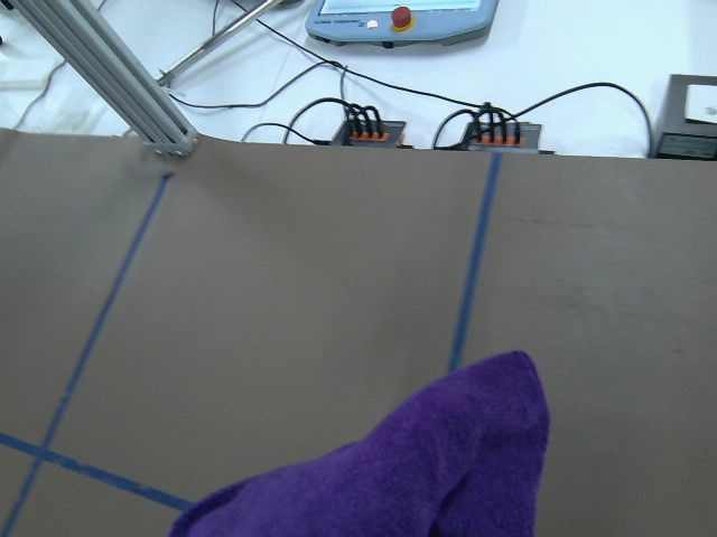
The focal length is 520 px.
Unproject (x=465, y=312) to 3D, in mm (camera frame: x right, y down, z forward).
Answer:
(95, 41, 466)

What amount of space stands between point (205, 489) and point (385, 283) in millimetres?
248

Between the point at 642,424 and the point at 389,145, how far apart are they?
1.404 ft

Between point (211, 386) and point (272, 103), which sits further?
point (272, 103)

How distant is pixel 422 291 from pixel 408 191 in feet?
0.381

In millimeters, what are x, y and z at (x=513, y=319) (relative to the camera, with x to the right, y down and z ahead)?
(134, 46, 450)

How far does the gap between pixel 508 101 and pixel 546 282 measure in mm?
315

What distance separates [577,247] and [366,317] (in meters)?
0.200

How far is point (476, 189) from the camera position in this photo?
519mm

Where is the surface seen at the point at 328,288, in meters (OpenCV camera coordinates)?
(-0.031, 0.021, 0.518)

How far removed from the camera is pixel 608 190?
1.565 ft

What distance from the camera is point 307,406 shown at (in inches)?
18.47

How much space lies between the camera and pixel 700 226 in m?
0.439

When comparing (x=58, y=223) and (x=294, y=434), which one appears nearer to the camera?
(x=294, y=434)

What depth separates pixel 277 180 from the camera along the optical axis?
0.602 m

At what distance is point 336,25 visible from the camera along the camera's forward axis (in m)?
0.815

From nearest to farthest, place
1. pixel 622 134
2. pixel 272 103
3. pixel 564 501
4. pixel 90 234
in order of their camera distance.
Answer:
pixel 564 501 → pixel 622 134 → pixel 90 234 → pixel 272 103

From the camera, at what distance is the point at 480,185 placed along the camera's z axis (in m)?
0.520

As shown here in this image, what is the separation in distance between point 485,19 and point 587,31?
0.136 meters

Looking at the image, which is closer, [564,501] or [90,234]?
[564,501]

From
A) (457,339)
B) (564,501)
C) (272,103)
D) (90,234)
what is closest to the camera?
(564,501)

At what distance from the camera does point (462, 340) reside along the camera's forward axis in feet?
1.493

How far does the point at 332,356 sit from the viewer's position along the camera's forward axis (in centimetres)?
48.4
